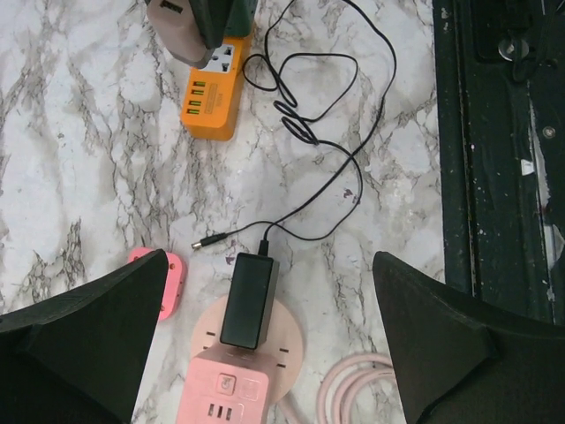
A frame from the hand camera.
Work out how far the spot at <414, 241> is from the camera's viewpoint.
1) 34 inches 2) 13 inches 3) 21 inches
Answer: 2) 13 inches
Do you think the spot at <78, 396> or the spot at <399, 161> is closer to the camera?
1) the spot at <78, 396> 2) the spot at <399, 161>
Answer: 1) the spot at <78, 396>
If I'm looking through this camera, how far away is the spot at <302, 266>?
1) 29 inches 2) 13 inches 3) 6 inches
Answer: 2) 13 inches
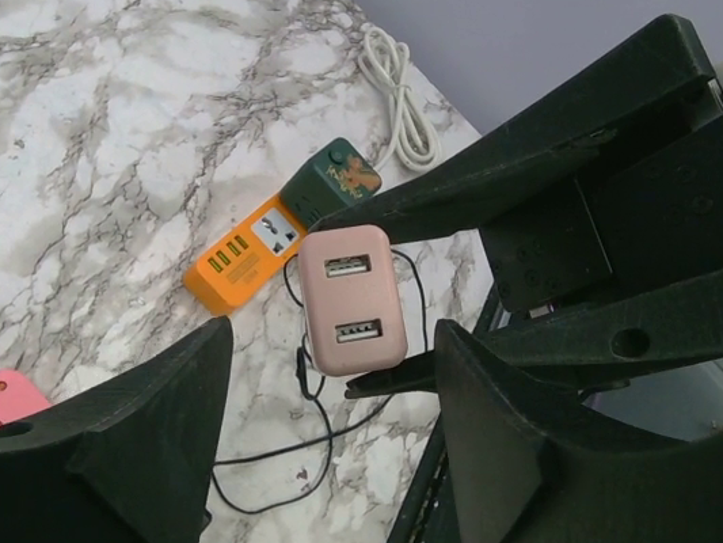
Work out how far the spot at <12, 193> is from the camera's viewpoint.
1) 15 inches 2) 8 inches 3) 2 inches 4) 4 inches
Answer: 1) 15 inches
Do you think the spot at <693, 246> or the spot at <193, 83> is closer to the camera?
1) the spot at <193, 83> 2) the spot at <693, 246>
Answer: 2) the spot at <693, 246>
If I'm looking through this camera, how far away is the spot at <689, 285>?
1) 5 inches 2) 10 inches
Answer: 1) 5 inches
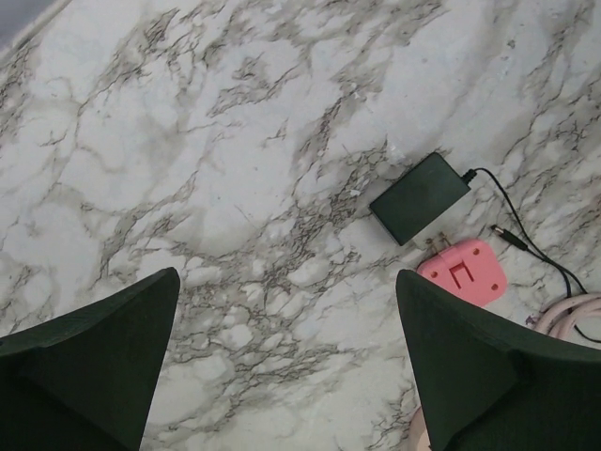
Work out how far the spot at <130, 157> is from the camera's viewpoint.
1) 23 inches 2) 39 inches 3) 66 inches 4) 14 inches
Answer: 4) 14 inches
If I'm looking through this camera, how far away is the spot at <280, 276>?
1) 140 inches 2) 30 inches 3) 64 inches 4) 14 inches
Answer: 4) 14 inches
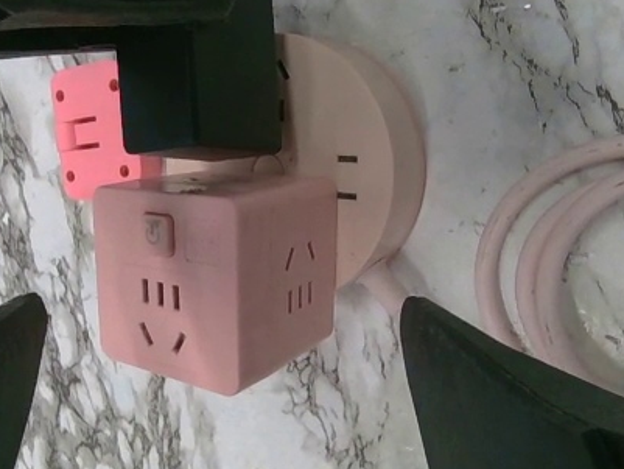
Work out how far the spot at <434, 77> is from the camera's viewpoint.
1) 14 inches 2) 5 inches 3) 9 inches
Answer: 3) 9 inches
If I'm looking through this camera, how far away is the spot at <212, 215>?
1) 12 inches 2) 4 inches 3) 7 inches
Answer: 3) 7 inches
